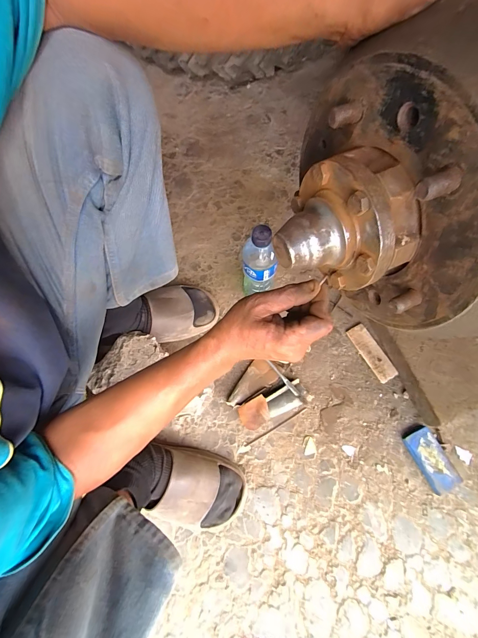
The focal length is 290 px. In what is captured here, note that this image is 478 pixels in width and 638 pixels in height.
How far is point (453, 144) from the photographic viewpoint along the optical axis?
0.18 metres

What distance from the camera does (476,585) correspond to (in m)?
0.48

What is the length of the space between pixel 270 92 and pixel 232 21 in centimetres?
82.6

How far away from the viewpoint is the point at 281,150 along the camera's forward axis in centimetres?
83.7

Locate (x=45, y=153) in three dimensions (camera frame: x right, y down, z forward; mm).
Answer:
(-184, -157, 280)

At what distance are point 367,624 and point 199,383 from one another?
1.658 feet

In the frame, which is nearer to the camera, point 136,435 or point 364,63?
point 364,63

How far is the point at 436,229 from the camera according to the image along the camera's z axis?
0.684ft

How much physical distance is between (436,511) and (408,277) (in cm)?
51.0

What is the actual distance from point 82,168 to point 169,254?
0.21 m

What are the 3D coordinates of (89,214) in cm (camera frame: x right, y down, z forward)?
(-16.5, -11.6, 32.6)

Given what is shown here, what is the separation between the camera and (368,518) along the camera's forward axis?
52.4 cm

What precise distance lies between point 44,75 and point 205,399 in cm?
52.8

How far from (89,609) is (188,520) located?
244 millimetres

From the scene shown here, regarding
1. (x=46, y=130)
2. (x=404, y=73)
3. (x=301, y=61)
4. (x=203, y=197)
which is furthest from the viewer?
(x=301, y=61)

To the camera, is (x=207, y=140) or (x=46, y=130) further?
(x=207, y=140)

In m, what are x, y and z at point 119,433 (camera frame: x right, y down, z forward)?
(-0.124, 0.118, 0.305)

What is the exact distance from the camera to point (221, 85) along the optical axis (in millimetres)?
902

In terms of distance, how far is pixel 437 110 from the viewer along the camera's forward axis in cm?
17.7

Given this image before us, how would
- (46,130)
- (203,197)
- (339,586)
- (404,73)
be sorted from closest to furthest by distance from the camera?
(404,73)
(46,130)
(339,586)
(203,197)

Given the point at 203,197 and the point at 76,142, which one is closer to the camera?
the point at 76,142

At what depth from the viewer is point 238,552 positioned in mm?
516

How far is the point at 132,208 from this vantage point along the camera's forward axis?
36.7cm
